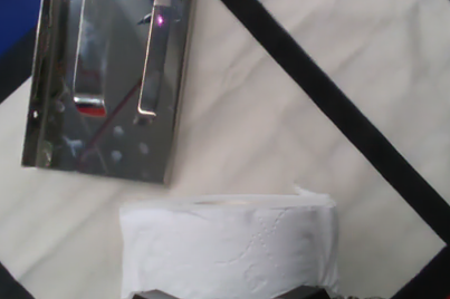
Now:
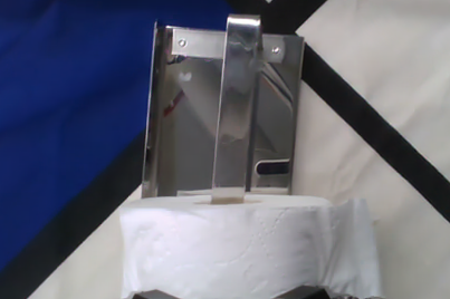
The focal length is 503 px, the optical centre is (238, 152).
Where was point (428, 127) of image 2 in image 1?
[319, 31]
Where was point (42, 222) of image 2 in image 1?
out of view
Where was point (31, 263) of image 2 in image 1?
out of view
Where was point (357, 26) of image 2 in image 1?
out of view
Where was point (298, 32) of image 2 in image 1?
out of view
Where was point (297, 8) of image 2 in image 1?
out of view
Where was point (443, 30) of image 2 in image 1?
out of view
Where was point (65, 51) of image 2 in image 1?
out of view
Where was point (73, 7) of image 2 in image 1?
out of view
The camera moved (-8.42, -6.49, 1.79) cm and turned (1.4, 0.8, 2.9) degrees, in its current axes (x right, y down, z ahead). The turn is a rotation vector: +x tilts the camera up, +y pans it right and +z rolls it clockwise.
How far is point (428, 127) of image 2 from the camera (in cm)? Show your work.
Same point in image 1: (319, 31)
Lens distortion: small
With the camera's turn undone = (319, 31) rotated by (-1.4, -0.8, -2.9) degrees = (306, 40)
Shift in x = 306 - 428 = -122 px
Pixels from centre = 306 - 238 = 68 px
Depth = (focal length * move right - pixels from centre * move ahead) / shift = (503 * (-8.42) - 68 * 1.79) / (-122) = (-4235.26 - 121.72) / (-122) = -4356.98 / (-122) = 35.7 cm
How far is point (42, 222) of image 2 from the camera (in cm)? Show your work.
Same point in image 1: out of view, so can't triangulate
Estimated depth: about 34.2 cm
